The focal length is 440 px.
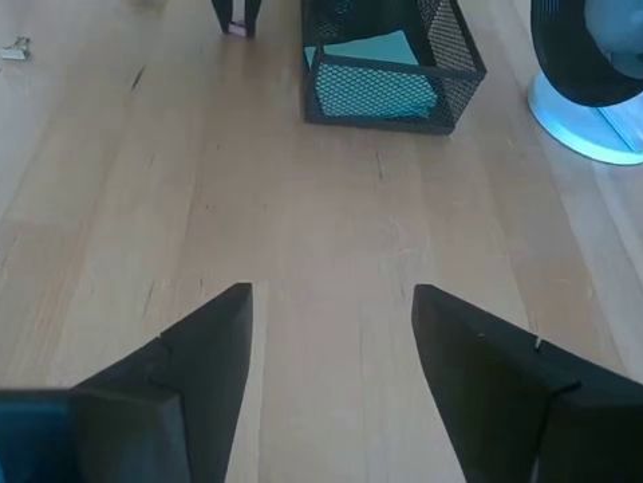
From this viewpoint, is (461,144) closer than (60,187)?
No

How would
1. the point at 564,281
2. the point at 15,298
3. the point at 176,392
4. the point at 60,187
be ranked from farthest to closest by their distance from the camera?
the point at 564,281
the point at 60,187
the point at 15,298
the point at 176,392

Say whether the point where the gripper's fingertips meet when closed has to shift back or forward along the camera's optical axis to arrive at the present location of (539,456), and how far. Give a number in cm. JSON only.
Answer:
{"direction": "back", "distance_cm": 4.6}

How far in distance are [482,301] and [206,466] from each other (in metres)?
0.204

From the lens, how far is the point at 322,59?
0.260 m

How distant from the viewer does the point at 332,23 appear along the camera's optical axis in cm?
35.0

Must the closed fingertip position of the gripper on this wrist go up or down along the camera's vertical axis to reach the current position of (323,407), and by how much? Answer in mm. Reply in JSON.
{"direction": "down", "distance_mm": 57}

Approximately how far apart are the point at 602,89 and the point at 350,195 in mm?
162

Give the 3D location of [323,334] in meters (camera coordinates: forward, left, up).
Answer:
(0.216, -0.001, -0.046)

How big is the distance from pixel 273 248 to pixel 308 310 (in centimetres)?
4.0

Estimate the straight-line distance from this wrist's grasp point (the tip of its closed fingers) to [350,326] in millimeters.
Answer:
114

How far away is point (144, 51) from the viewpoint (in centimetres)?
30.3

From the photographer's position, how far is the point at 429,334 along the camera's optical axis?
3.84 inches

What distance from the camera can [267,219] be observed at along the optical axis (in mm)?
246

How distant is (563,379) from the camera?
6.4 centimetres

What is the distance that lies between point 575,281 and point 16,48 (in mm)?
389

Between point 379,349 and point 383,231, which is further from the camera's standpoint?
point 383,231

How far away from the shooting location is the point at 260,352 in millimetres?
205

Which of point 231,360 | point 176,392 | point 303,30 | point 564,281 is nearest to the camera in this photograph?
point 176,392

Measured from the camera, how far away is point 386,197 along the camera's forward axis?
270 millimetres

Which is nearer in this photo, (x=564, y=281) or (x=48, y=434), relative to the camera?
(x=48, y=434)

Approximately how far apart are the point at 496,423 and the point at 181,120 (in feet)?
0.846

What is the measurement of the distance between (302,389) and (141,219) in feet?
0.407

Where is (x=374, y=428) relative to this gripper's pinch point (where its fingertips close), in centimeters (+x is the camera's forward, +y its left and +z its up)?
(8.7, -2.1, -6.5)

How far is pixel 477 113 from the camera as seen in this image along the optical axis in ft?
1.077

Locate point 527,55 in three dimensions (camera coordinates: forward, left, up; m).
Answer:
(0.381, -0.175, 0.158)

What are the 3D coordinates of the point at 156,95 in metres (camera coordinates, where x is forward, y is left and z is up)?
(0.282, 0.110, 0.097)
